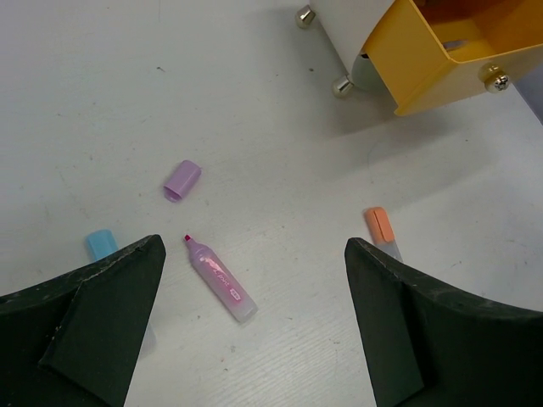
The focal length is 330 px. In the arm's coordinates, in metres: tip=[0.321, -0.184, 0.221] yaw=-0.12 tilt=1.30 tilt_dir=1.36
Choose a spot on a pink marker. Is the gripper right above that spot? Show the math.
Pink marker: pixel (223, 279)
Spot straight below the gripper: (199, 300)
Offset right in the image ≈ 0.020 m
Offset up in the image ≈ 0.019 m
Image right, in the arm's axes = (cos(yaw), sin(yaw)) = (cos(-0.12), sin(-0.12)) = (0.993, -0.120)
Image up, in the arm's axes = (-sin(yaw), cos(yaw)) = (0.120, 0.993)
Move = offset right × image right + offset up × image up = 0.020 × (0.993, -0.120) + 0.019 × (0.120, 0.993) = (0.022, 0.016) m
Target = tip + move = (0.321, -0.184) + (0.022, 0.016) = (0.343, -0.168) m
Distance to move = √(0.022² + 0.016²) = 0.027 m
Lined up (within 0.02 m)? 0.027 ≥ 0.02, so no
